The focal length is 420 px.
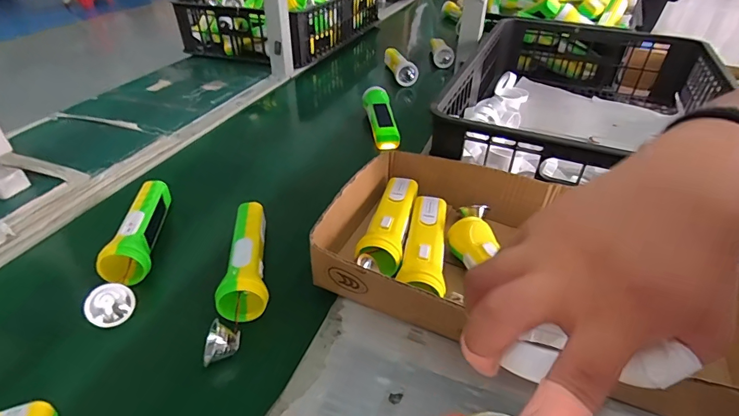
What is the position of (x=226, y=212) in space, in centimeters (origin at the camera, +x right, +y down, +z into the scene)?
(-24.2, 0.8, 70.6)

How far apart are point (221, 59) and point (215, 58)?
16 mm

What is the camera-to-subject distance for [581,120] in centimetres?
78.8

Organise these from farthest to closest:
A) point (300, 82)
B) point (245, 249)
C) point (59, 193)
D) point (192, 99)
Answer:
point (300, 82) → point (192, 99) → point (59, 193) → point (245, 249)

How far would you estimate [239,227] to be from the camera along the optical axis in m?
0.497

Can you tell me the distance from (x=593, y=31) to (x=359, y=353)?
2.733 ft

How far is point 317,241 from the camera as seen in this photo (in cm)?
42.4

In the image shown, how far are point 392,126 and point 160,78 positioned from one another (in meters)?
0.611

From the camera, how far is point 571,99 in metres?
0.877

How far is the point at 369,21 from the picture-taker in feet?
4.454

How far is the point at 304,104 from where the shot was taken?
3.582 feet

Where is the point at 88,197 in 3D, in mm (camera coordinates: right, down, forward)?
(-402, -15, 597)

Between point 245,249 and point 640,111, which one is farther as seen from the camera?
point 640,111

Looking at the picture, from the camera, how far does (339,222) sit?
455 millimetres

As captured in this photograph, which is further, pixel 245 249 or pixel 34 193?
pixel 34 193

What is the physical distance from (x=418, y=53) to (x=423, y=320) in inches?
69.96

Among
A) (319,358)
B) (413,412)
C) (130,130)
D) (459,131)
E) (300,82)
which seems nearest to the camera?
(413,412)

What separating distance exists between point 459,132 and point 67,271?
702 millimetres

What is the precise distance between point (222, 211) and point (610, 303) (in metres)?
0.637

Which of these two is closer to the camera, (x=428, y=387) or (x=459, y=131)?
(x=428, y=387)

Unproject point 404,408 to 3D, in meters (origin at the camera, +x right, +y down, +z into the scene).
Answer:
(0.030, 0.174, 0.361)

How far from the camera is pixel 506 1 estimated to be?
106.9cm

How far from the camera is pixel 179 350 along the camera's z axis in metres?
0.418
